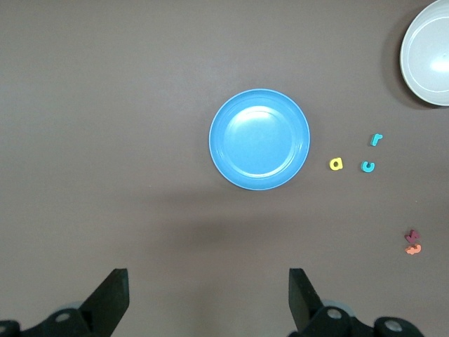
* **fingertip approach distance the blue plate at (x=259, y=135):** 39.2 centimetres
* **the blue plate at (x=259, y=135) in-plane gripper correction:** Right: 7.6 centimetres, then up: 10.1 centimetres
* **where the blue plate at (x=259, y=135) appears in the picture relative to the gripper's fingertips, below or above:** Above
